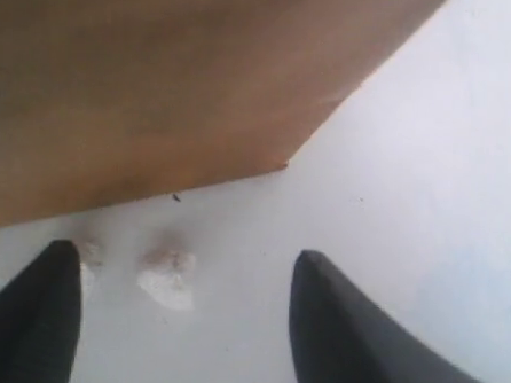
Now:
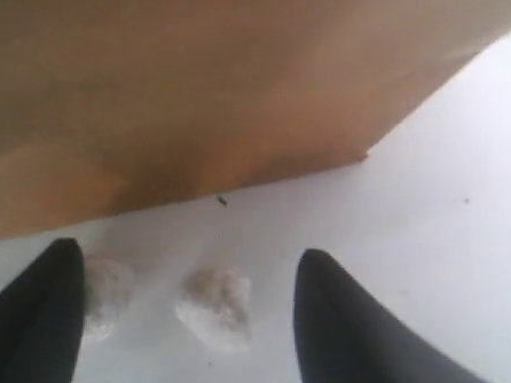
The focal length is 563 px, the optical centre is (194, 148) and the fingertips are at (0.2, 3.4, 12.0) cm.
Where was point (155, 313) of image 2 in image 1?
[122, 281]
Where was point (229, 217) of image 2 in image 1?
[181, 210]
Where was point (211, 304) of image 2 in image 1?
[165, 274]
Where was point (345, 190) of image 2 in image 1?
[270, 190]
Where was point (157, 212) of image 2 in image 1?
[125, 206]
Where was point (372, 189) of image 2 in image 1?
[291, 190]
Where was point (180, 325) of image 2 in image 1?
[141, 290]
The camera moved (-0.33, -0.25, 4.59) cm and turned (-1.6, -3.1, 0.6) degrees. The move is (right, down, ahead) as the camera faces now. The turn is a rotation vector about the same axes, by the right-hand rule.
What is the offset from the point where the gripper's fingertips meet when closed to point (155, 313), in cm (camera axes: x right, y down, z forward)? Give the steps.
Same point in image 1: (122, 281)
Lens distortion: small
With the camera's turn undone = (122, 281) rotated by (1.6, 3.1, -0.6) degrees = (154, 264)
Shift in y = 264 - 313 = -49 px
Pixels from centre = 264 - 148 = 116 px
Depth = (focal length * move down - pixels from centre * move ahead) / shift = (563 * (-0.25) - 116 * 4.59) / (-49) = (-140.75 - 532.44) / (-49) = -673.19 / (-49) = 13.7 cm
Right of the camera = (x - centre x) * depth / focal length = (155 - 194) * 13.7 / 563 = -0.9 cm
Down from the camera = (y - centre y) * depth / focal length = (313 - 148) * 13.7 / 563 = 4.0 cm
Offset = (right, down, depth) - fingertips = (-0.9, 4.0, 13.7) - (0.2, 3.4, 12.0) = (-1.1, 0.6, 1.7) cm
If I closed now, would that point be between the fingertips? maybe
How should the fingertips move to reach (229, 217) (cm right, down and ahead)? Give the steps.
Same point in image 1: (181, 210)
Lens distortion: small
With the camera's turn undone = (181, 210) rotated by (1.6, 3.1, -0.6) degrees = (212, 194)
Shift in y = 194 - 217 = -23 px
Pixels from centre = 194 - 148 = 46 px
Depth = (focal length * move down - pixels from centre * move ahead) / shift = (563 * (-0.25) - 46 * 4.59) / (-23) = (-140.75 - 211.14) / (-23) = -351.89 / (-23) = 15.3 cm
Right of the camera = (x - centre x) * depth / focal length = (229 - 194) * 15.3 / 563 = 1.0 cm
Down from the camera = (y - centre y) * depth / focal length = (217 - 148) * 15.3 / 563 = 1.9 cm
Offset = (right, down, depth) - fingertips = (1.0, 1.9, 15.3) - (0.2, 3.4, 12.0) = (0.8, -1.5, 3.3) cm
If I closed now, would that point be between the fingertips? no
